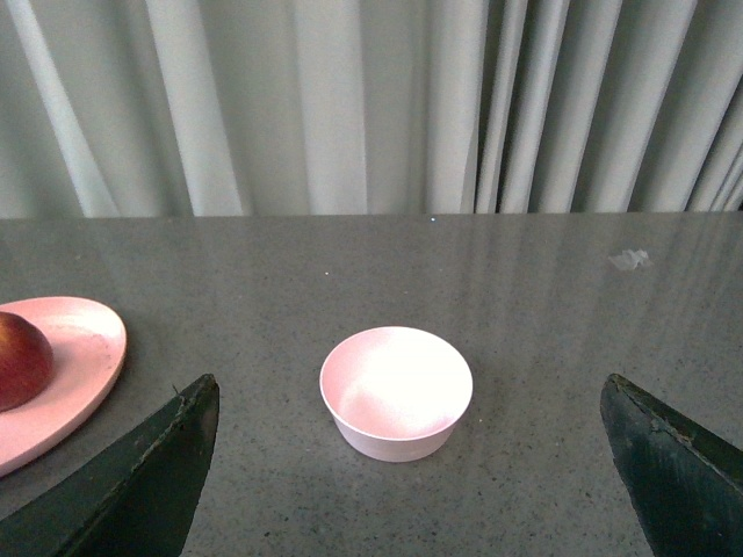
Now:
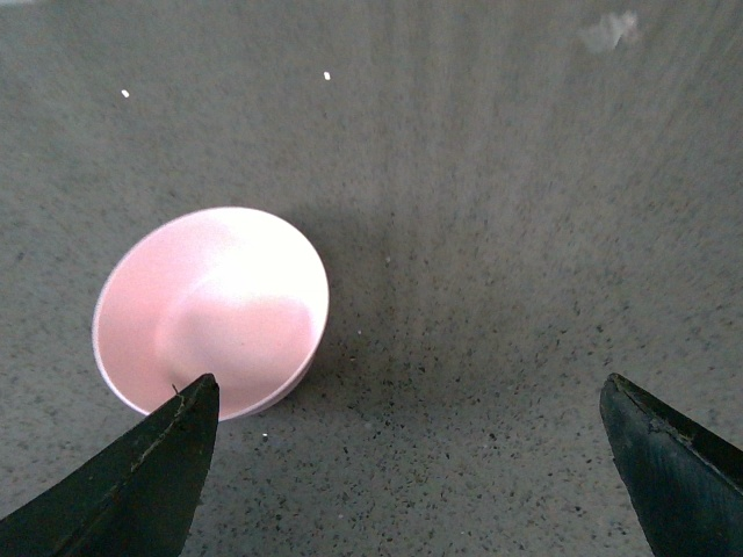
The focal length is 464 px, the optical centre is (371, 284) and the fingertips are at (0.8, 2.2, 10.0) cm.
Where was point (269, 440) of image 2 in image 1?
[423, 482]
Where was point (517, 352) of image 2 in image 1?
[597, 442]
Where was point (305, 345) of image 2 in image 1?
[449, 417]
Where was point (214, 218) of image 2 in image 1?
[387, 332]
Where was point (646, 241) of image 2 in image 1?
[679, 382]
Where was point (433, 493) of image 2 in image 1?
[549, 528]
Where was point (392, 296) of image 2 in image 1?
[502, 400]
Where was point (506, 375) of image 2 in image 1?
[592, 456]
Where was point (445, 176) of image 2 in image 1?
[529, 333]
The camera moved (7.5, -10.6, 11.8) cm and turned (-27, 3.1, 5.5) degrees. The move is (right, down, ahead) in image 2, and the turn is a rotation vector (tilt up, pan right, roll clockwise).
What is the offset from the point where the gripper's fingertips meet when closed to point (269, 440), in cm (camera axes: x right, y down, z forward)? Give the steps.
Same point in image 1: (423, 482)
Lens distortion: small
With the camera's turn undone = (423, 482) rotated by (27, -3.1, -5.5) degrees = (401, 248)
Parallax in y = 248 - 440 = -192 px
Pixels from centre = 248 - 284 = -36 px
Depth = (focal length * move down - pixels from centre * move ahead) / parallax = (464 * (-10.6) - (-36) * 11.8) / (-192) = (-4918.4 - (-424.8)) / (-192) = -4493.6 / (-192) = 23.4 cm
Right of the camera = (x - centre x) * depth / focal length = (269 - 371) * 23.4 / 464 = -5.1 cm
Down from the camera = (y - centre y) * depth / focal length = (440 - 284) * 23.4 / 464 = 7.9 cm
From the fingertips = (right, down, depth) - fingertips = (-5.1, 7.9, 23.4) - (0.8, 2.2, 10.0) = (-5.9, 5.7, 13.4) cm
Between the fingers? no
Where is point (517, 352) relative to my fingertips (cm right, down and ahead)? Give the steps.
Same point in image 1: (597, 442)
Lens distortion: small
With the camera's turn undone = (597, 442) rotated by (27, -3.1, -5.5) degrees = (562, 197)
Parallax in y = 197 - 352 = -155 px
Pixels from centre = 197 - 284 = -87 px
Depth = (focal length * move down - pixels from centre * move ahead) / parallax = (464 * (-10.6) - (-87) * 11.8) / (-155) = (-4918.4 - (-1026.6)) / (-155) = -3891.8 / (-155) = 25.1 cm
Right of the camera = (x - centre x) * depth / focal length = (517 - 371) * 25.1 / 464 = 7.9 cm
Down from the camera = (y - centre y) * depth / focal length = (352 - 284) * 25.1 / 464 = 3.7 cm
From the fingertips = (right, down, depth) - fingertips = (7.9, 3.7, 25.1) - (0.8, 2.2, 10.0) = (7.1, 1.5, 15.1) cm
Between the fingers? no
